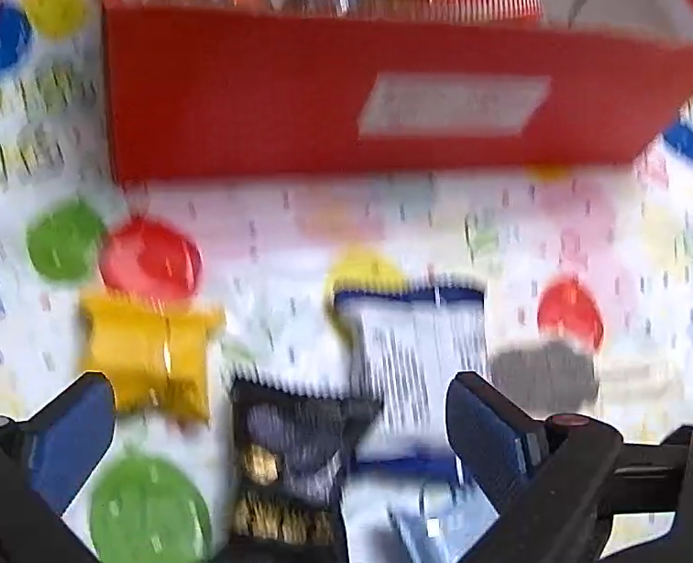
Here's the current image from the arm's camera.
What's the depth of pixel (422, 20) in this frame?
222 mm
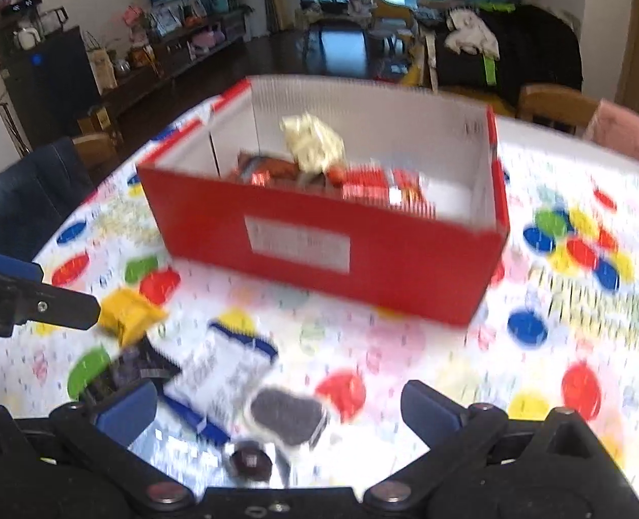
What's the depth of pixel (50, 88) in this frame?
1622 mm
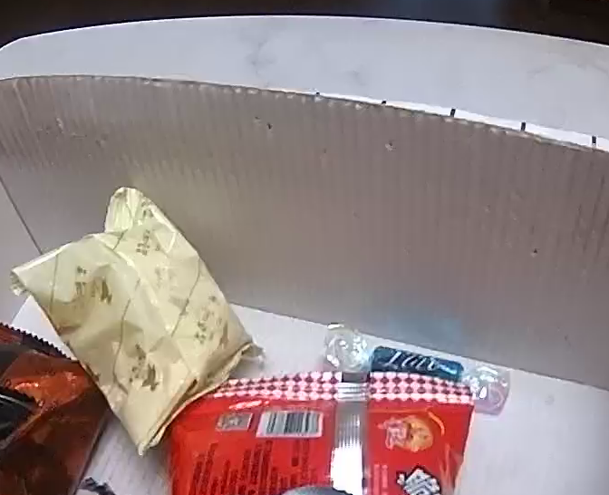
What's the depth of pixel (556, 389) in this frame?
237 mm
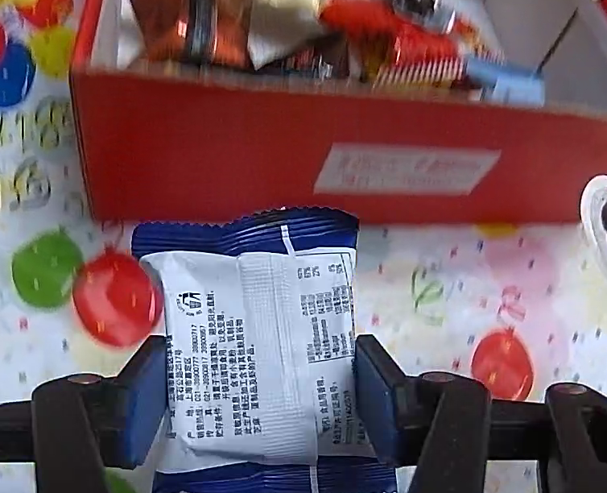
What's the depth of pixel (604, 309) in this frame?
320 mm
